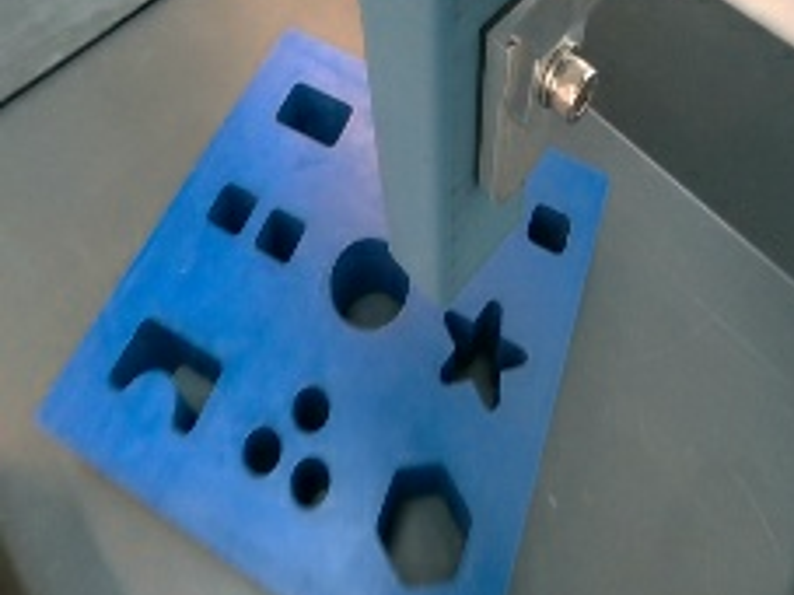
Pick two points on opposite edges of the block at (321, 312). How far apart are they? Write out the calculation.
Physical size: about 22.4 cm
Edge pixels: (169, 214), (539, 453)
Size in pixels = sqrt((539 - 169)^2 + (453 - 214)^2) = 440 px
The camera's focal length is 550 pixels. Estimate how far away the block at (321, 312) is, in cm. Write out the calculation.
Depth = focal length * physical size / size in pixels = 550 * 22.4 / 440 = 28.0 cm
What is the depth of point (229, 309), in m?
0.287
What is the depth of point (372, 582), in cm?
23.6
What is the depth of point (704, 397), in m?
0.329
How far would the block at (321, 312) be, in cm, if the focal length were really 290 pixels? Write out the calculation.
Depth = focal length * physical size / size in pixels = 290 * 22.4 / 440 = 14.8 cm
